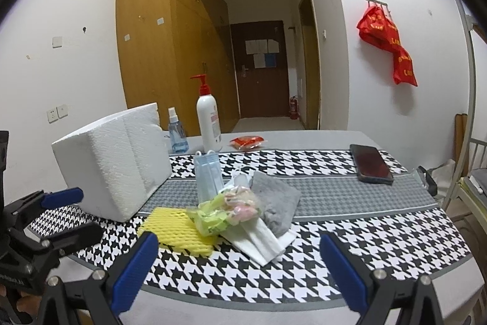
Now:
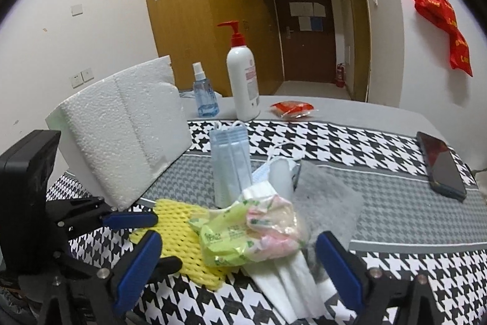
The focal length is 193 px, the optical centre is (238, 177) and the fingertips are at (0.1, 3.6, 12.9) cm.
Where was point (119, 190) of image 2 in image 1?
[125, 203]
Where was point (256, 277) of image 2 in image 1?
[234, 242]
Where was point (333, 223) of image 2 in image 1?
[280, 205]
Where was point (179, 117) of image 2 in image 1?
[163, 151]
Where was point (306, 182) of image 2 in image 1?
[258, 182]
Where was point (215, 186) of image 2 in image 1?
[198, 195]
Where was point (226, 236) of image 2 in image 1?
[213, 214]
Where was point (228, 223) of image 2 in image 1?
[213, 206]
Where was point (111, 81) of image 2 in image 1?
[121, 120]
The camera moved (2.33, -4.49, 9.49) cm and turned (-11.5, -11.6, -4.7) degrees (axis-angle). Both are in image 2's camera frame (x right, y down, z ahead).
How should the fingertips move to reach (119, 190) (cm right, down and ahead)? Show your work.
In image 1: (125, 203)
Lens distortion: noticeable, but triangulation still works here
With the camera's turn undone = (125, 203) rotated by (11.5, 11.6, 4.7) degrees = (173, 156)
Disparity in x = 173 - 119 = 54 px
Pixels from centre = 173 - 238 = -65 px
Depth = (focal length * move right - pixels from centre * move ahead) / disparity = (193 * 2.33 - (-65) * 9.49) / 54 = (449.69 - (-616.85)) / 54 = 1066.54 / 54 = 19.8 cm
Right of the camera ≈ -14.2 cm
Down from the camera ≈ 1.5 cm
Offset = (right, down, depth) - fingertips = (-14.2, 1.5, 19.8) - (0.1, 3.6, 12.9) = (-14.3, -2.1, 6.9) cm
Between the fingers? no
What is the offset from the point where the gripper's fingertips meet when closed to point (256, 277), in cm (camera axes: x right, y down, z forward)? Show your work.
In image 1: (234, 242)
Lens distortion: too large to triangulate
Estimated depth ≈ 13.5 cm
Right of the camera ≈ 1.4 cm
Down from the camera ≈ 7.8 cm
Offset = (right, down, depth) - fingertips = (1.4, 7.8, 13.5) - (0.1, 3.6, 12.9) = (1.3, 4.2, 0.6) cm
Between the fingers? no
